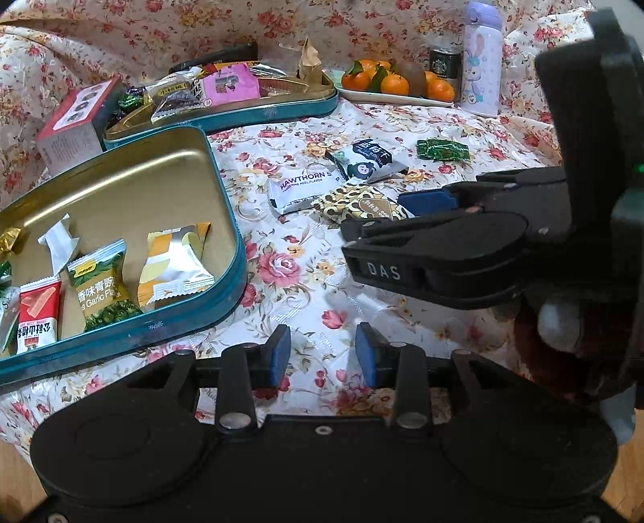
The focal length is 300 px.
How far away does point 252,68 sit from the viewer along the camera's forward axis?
1.063ft

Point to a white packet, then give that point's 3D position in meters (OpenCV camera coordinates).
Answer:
[302,187], at (-0.018, -0.059, 0.231)

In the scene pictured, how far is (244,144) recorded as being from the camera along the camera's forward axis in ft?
0.97

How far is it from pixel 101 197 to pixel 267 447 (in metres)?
0.31

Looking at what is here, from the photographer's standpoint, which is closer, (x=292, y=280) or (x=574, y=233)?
(x=574, y=233)

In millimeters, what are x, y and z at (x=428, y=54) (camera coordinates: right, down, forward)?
(187, -374, 424)

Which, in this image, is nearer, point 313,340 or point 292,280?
point 313,340

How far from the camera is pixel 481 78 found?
1.155 feet

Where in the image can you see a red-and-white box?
[75,125]

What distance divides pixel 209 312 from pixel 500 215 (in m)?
0.15

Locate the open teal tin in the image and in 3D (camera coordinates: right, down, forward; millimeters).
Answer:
[226, 306], at (-58, 26, 167)

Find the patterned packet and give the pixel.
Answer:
[358, 205]

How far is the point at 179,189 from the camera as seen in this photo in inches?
9.68

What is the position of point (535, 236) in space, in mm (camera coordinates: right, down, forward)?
(66, -8, 77)

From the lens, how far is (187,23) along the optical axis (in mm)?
313

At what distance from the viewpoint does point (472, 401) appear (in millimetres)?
62

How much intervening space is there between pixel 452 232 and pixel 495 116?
42.6 centimetres

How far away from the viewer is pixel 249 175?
0.26 m

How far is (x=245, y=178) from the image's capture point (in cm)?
26.1

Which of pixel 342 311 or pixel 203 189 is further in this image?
pixel 203 189

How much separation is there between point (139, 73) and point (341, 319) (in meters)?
0.51
